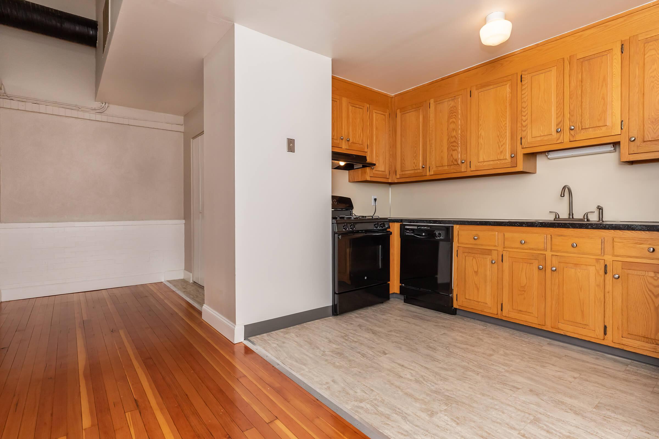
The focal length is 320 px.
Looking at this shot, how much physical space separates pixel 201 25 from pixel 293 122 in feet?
3.50

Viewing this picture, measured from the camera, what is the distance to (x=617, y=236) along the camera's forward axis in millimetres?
2297

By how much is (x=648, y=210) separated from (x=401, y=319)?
227 centimetres

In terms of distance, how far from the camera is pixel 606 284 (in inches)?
92.7

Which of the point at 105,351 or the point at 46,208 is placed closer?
the point at 105,351

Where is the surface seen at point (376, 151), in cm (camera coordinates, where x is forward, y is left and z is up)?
(413, -61, 90)

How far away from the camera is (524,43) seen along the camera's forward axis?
3.01m

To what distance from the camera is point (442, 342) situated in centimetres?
261

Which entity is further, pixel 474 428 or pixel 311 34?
pixel 311 34

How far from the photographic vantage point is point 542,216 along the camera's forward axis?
3211mm

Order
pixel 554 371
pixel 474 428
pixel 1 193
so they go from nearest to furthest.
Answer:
pixel 474 428, pixel 554 371, pixel 1 193

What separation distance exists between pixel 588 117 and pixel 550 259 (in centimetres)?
127

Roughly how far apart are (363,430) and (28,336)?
118 inches

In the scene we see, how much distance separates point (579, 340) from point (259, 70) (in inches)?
137

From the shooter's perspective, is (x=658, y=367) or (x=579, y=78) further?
(x=579, y=78)

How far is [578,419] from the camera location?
1.64m

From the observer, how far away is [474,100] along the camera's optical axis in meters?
3.48

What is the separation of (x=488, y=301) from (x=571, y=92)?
203 cm

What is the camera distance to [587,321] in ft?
8.02

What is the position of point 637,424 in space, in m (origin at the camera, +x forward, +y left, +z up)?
(1.60, -1.57, -1.04)

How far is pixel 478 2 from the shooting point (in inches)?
94.3

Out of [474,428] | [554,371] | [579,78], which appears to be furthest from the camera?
[579,78]

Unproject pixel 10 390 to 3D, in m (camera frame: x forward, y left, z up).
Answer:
(1.90, 1.92, -1.03)
